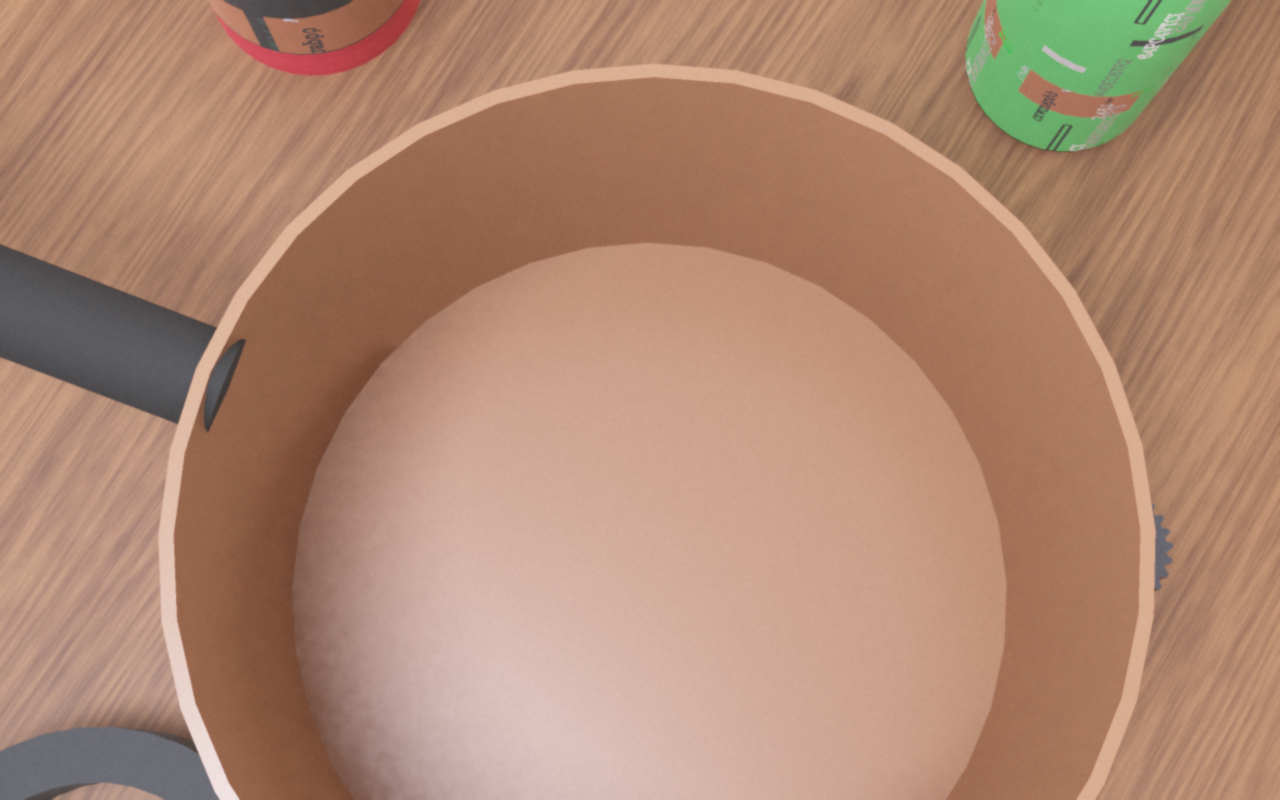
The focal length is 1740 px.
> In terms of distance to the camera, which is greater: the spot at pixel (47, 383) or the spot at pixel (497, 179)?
spot at pixel (47, 383)
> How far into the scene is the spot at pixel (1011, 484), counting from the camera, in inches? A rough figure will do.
17
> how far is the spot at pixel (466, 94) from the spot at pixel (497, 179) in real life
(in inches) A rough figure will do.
4
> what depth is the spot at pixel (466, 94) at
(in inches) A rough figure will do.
19
